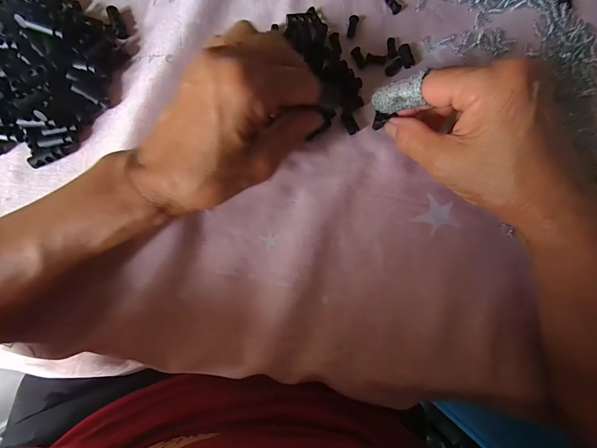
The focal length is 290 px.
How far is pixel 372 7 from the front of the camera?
0.257 metres

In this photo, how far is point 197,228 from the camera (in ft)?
0.725

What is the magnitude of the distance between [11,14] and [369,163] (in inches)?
11.23

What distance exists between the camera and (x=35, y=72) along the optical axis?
20.7 centimetres

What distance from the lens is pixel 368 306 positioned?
0.225 meters

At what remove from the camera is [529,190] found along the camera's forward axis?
0.163 m

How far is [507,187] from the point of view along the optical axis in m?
0.166

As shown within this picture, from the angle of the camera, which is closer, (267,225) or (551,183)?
(551,183)

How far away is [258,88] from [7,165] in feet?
0.684

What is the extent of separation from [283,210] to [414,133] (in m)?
0.109

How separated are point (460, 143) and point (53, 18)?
0.302 metres

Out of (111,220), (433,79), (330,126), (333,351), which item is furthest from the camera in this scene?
(330,126)

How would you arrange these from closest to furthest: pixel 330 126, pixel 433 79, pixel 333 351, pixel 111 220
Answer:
pixel 111 220
pixel 433 79
pixel 333 351
pixel 330 126

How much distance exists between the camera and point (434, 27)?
0.257m

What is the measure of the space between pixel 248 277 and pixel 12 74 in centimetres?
21.7

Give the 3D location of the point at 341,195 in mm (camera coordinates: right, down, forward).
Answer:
(34, -23, 232)

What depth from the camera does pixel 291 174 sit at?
0.234 metres

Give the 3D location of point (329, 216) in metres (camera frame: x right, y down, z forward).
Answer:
(0.024, -0.006, 0.228)

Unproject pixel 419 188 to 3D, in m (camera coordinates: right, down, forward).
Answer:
(0.100, -0.029, 0.241)

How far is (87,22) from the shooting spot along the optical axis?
224 millimetres

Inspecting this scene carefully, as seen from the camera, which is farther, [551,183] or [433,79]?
[433,79]

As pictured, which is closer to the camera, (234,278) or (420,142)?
(420,142)

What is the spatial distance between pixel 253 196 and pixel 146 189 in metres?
0.084
